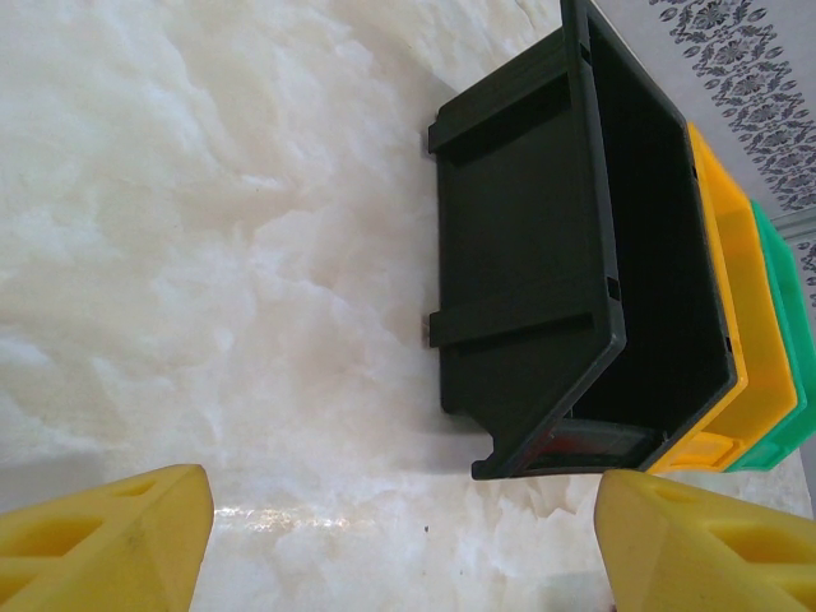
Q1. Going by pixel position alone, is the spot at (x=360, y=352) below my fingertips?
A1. No.

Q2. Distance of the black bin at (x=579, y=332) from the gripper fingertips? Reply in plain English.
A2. Distance is 8.7 cm.

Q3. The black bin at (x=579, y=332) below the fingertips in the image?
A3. No.

